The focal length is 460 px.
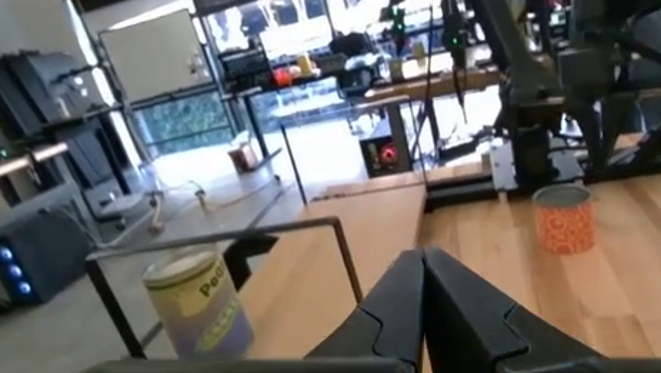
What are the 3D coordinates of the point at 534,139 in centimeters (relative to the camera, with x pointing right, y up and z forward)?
(29.9, 6.9, 64.9)

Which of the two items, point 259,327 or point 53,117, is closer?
point 259,327

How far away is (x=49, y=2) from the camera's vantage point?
15.092 ft

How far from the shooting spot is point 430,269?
9.1 centimetres

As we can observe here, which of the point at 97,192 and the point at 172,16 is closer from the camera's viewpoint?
the point at 97,192

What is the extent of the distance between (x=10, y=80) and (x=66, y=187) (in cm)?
120.8

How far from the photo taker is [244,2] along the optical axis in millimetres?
4331

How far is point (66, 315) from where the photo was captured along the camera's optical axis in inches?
108.28

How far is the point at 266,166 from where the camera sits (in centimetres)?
444.5

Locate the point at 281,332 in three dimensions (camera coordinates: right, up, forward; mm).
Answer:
(-44, -136, 439)

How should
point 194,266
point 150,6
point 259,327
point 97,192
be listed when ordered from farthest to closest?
point 150,6 > point 97,192 > point 259,327 > point 194,266

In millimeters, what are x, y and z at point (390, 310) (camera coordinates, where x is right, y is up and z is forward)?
(10, -20, 72)

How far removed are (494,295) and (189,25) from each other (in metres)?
4.653

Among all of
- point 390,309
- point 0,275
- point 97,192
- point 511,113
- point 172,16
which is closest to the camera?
point 390,309

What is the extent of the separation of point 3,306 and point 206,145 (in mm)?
2164

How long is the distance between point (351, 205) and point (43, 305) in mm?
2976

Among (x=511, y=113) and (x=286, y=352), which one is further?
(x=511, y=113)

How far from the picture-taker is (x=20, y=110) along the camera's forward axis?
12.973ft

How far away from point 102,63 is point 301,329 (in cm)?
464.6

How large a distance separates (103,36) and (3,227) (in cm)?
223.9

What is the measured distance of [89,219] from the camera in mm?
3605

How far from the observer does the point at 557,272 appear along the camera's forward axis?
472 millimetres

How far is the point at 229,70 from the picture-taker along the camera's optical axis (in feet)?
13.819
